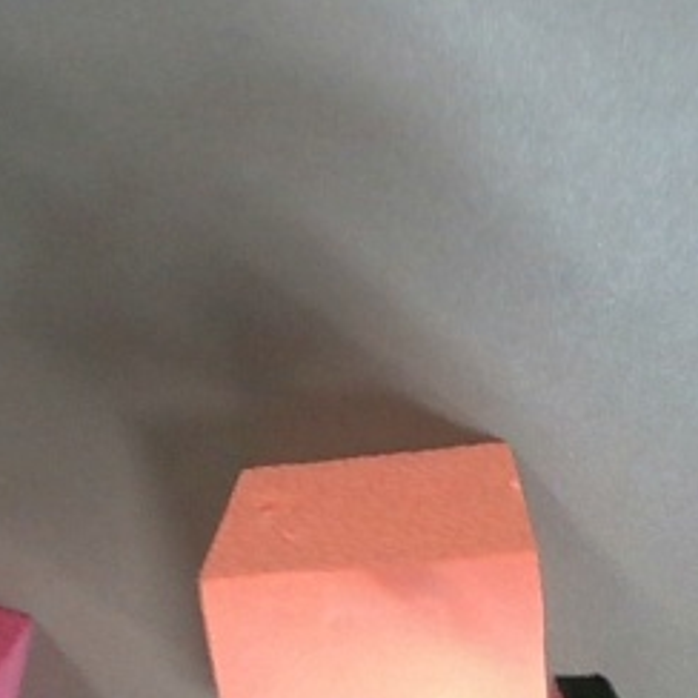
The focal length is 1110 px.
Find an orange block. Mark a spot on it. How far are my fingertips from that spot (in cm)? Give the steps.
Where the fingertips would meet: pixel (228, 696), depth ≈ 16.4 cm
Orange block: pixel (373, 582), depth ≈ 18.9 cm
Ahead = object depth - fingertip depth = 18.9 - 16.4 = 2.5 cm
Right of the fingertips ≈ 2.3 cm
Down from the fingertips ≈ -1.0 cm
Straight-line distance = √(ahead² + right² + down²) = √(2.5² + 2.3² + (-1.0)²) = 3.5 cm
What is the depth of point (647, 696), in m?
0.249
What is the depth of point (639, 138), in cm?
22.9
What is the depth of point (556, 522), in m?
0.244
